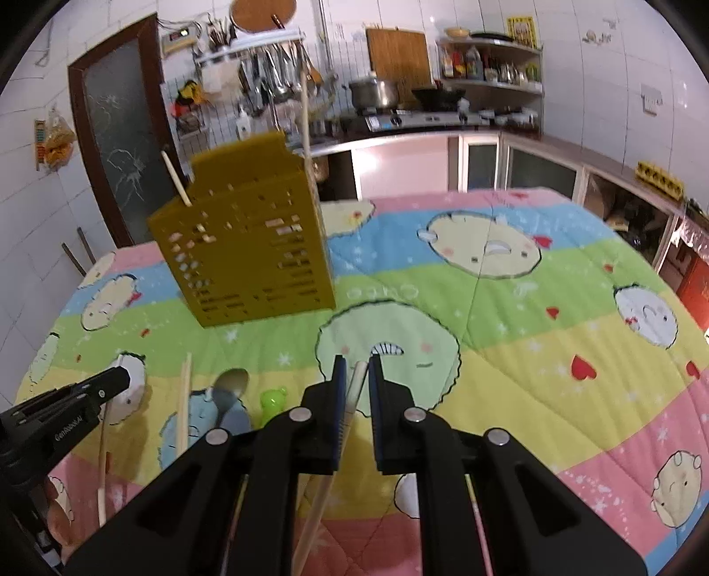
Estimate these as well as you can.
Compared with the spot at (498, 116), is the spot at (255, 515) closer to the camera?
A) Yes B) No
A)
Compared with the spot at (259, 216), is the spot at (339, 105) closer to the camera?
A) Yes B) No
B)
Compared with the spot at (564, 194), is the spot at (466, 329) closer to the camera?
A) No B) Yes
B)
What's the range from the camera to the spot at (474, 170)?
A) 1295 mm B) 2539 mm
A)
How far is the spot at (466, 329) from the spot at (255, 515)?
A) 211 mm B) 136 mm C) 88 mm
A)
